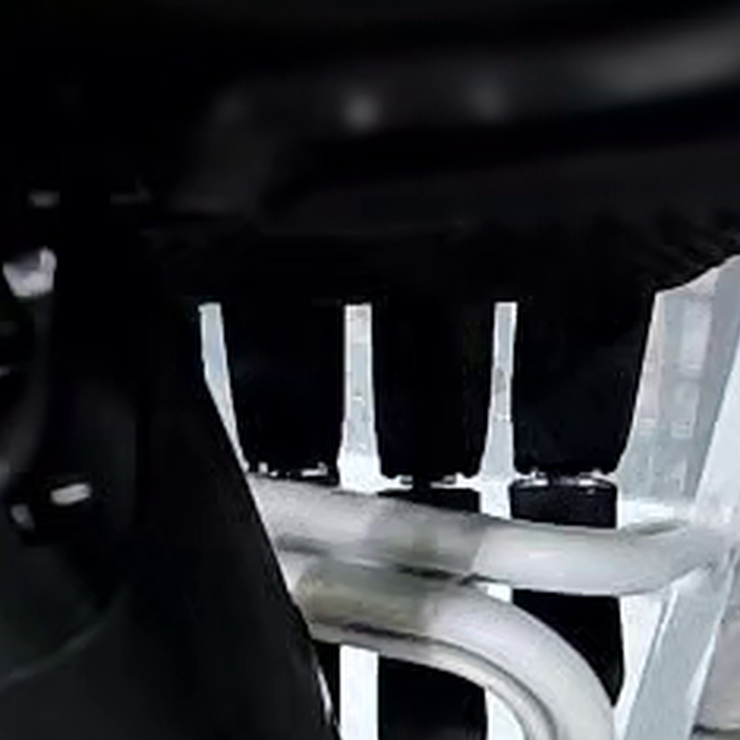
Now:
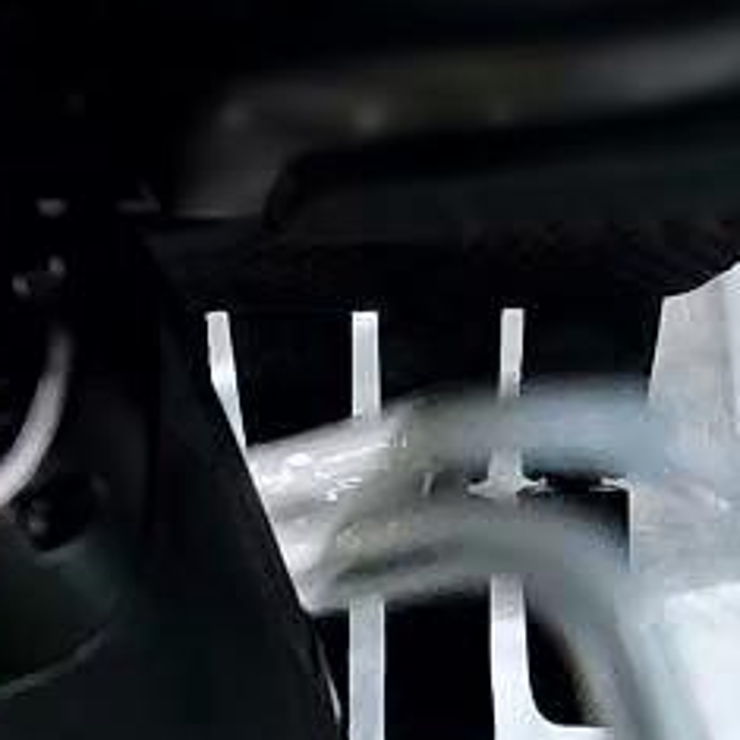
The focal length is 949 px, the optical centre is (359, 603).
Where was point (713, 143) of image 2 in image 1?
on the gripper
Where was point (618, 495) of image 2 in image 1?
on the gripper
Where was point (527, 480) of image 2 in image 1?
moved
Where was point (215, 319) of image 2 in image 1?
moved
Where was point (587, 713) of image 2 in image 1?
moved
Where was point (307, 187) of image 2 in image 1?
on the gripper
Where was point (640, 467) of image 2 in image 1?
moved
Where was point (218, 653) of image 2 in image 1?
on the gripper
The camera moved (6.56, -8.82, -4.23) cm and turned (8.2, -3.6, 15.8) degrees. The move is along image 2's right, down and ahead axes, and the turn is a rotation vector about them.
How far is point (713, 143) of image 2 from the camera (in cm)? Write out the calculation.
In image 1: it moves with the camera, so can't triangulate
Depth by eye ~ 4.9 cm
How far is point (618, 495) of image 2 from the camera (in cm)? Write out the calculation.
In image 1: it moves with the camera, so can't triangulate
Depth by eye ~ 11.3 cm
